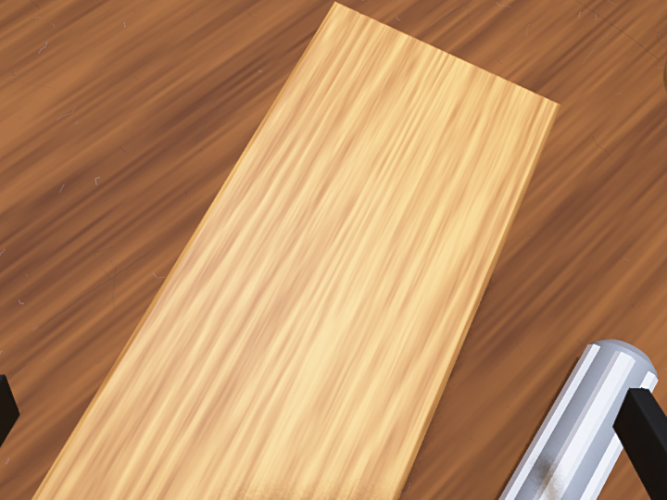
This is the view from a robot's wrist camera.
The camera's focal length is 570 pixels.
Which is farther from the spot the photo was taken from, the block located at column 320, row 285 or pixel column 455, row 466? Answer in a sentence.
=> Of the block located at column 320, row 285 and pixel column 455, row 466, the one sitting further away is pixel column 455, row 466.
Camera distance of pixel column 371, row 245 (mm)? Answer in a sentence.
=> Along the camera's viewing axis, pixel column 371, row 245 is 103 mm out.
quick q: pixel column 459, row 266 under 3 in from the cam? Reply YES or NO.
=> NO
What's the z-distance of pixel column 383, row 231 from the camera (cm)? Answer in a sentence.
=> The range from the camera to pixel column 383, row 231 is 10.4 cm.
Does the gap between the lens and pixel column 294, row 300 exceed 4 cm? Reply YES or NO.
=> YES
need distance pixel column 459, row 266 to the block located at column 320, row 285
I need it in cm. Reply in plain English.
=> Straight-line distance, pixel column 459, row 266 to the block located at column 320, row 285: 2.6 cm.
